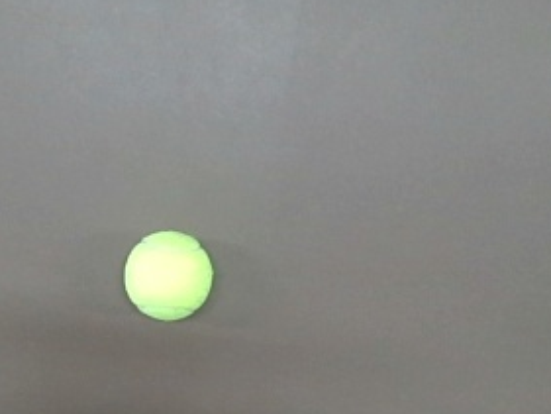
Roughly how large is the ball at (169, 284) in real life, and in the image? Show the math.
Actual size ≈ 6.6 cm
Edge pixels: (169, 230), (169, 320)
Size in pixels = 320 - 230 = 90 px
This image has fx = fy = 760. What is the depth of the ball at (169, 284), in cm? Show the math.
Depth = focal length * actual size / size in pixels = 760 * 6.6 / 90 = 55.7 cm
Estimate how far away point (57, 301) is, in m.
0.604
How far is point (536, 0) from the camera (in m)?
0.574
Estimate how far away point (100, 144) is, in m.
0.592
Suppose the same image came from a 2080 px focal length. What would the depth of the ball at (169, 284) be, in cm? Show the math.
Depth = focal length * actual size / size in pixels = 2080 * 6.6 / 90 = 152.5 cm
